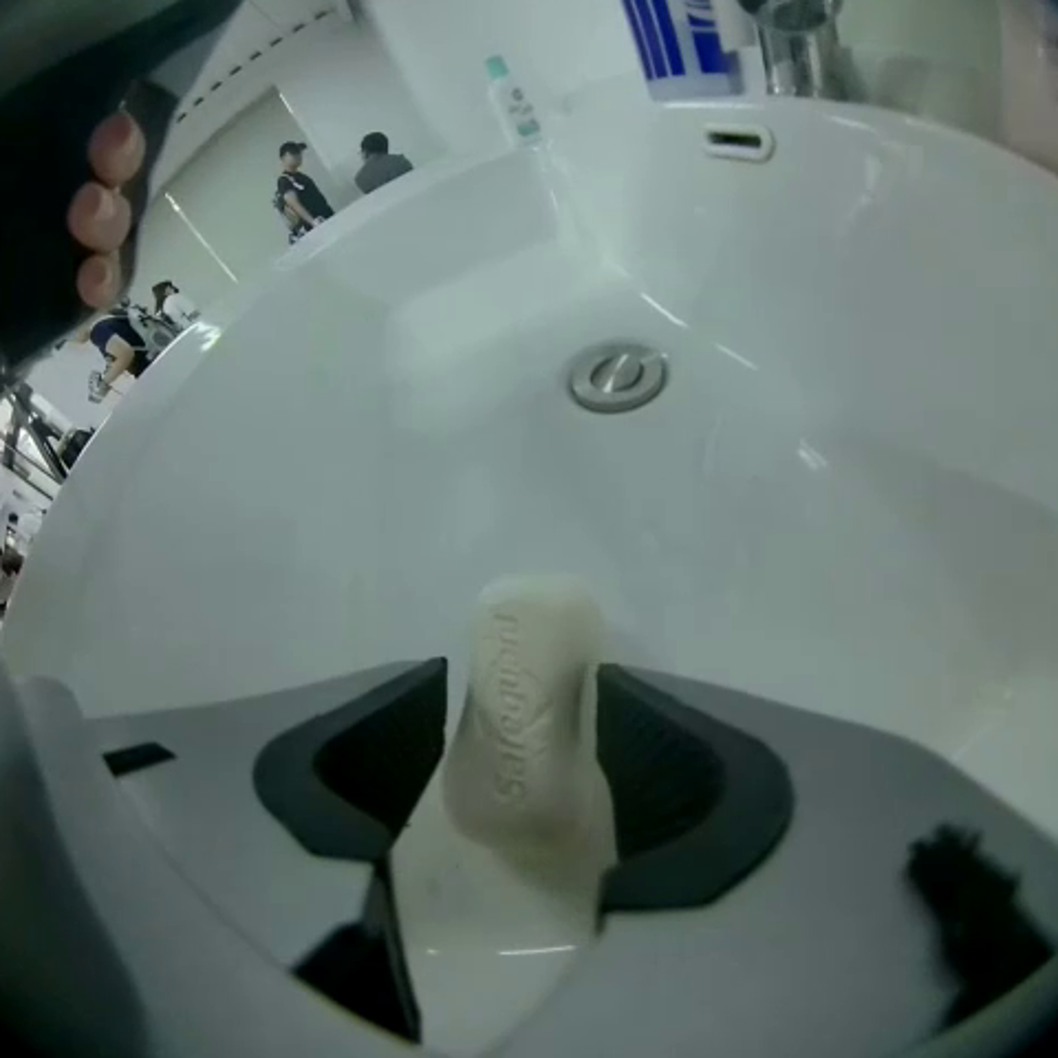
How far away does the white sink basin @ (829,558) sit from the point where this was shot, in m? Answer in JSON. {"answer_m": 0.109}
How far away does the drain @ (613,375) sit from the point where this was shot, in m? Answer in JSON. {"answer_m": 0.209}
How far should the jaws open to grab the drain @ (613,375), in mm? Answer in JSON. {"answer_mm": 65}
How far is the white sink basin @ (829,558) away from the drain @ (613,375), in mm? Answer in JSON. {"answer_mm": 162}
